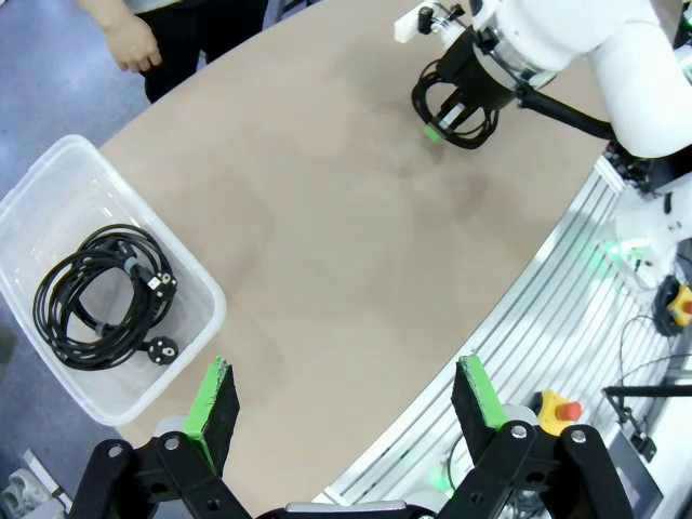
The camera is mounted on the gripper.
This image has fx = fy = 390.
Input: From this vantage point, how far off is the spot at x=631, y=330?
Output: Approximately 76.5 centimeters.
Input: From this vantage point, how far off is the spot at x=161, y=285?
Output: Approximately 43.1 centimeters.
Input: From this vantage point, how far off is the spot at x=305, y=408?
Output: Approximately 49.0 centimeters.
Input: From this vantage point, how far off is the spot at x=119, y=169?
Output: Approximately 51.4 centimeters.
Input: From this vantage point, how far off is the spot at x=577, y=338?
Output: Approximately 73.6 centimeters.
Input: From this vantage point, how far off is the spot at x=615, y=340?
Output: Approximately 75.2 centimeters.
